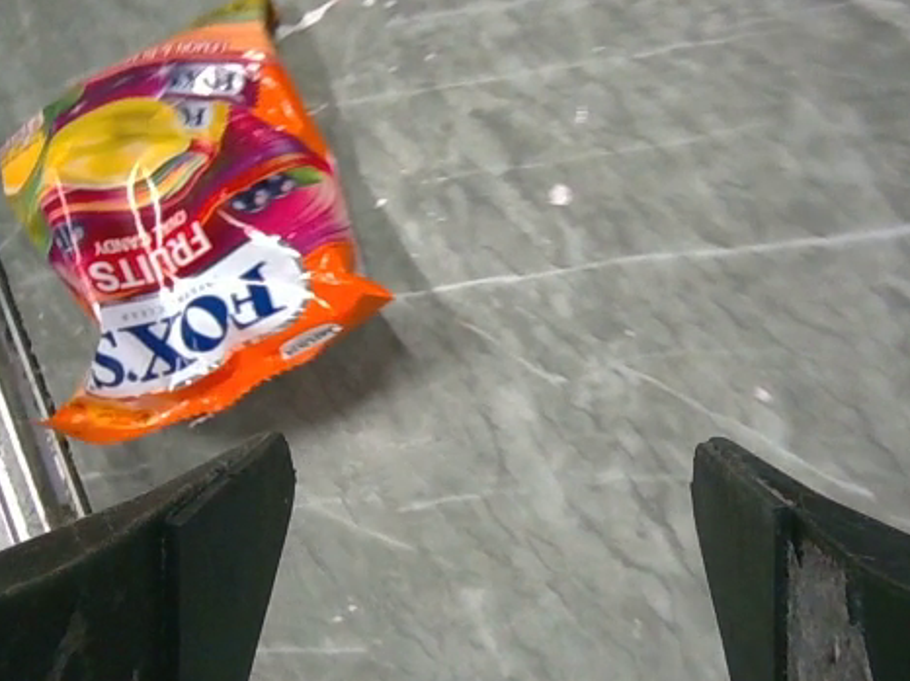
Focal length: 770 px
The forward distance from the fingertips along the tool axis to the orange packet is 13 cm.
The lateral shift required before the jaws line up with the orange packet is 12 cm to the left.
